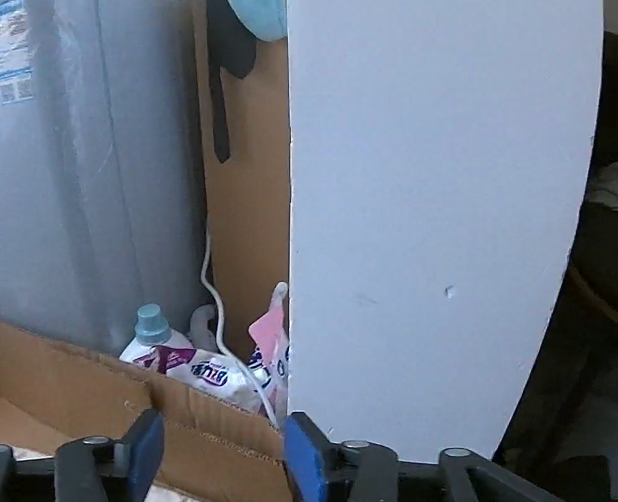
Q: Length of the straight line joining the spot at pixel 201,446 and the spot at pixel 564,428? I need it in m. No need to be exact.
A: 0.52 m
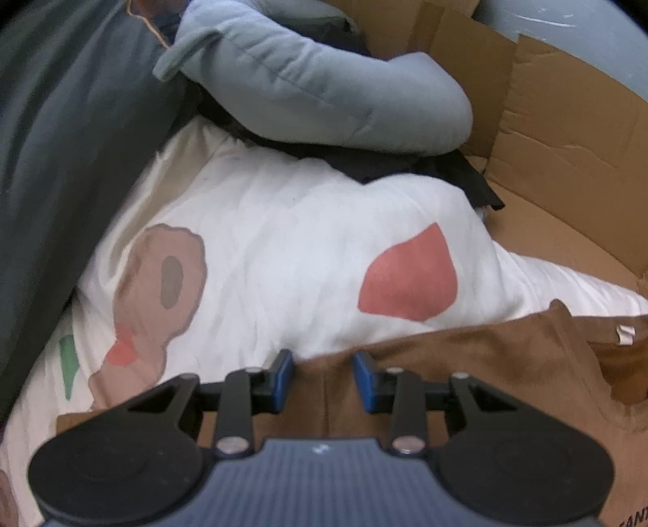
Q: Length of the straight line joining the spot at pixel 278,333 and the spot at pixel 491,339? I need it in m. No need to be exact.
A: 0.13 m
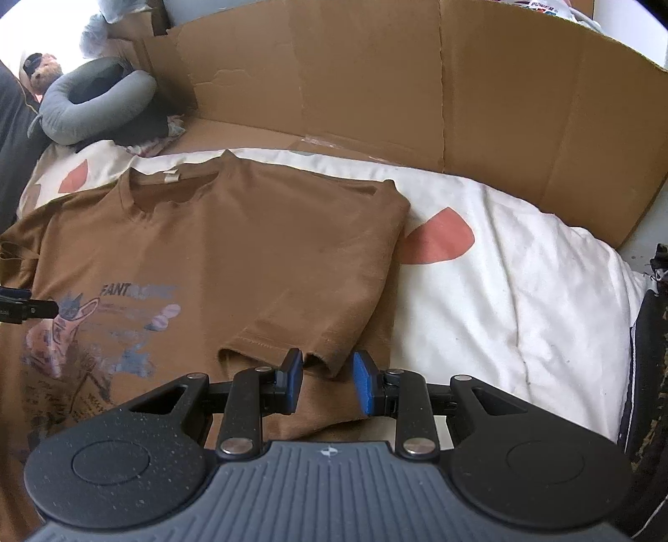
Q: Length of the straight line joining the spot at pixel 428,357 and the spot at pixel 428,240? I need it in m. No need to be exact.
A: 0.11 m
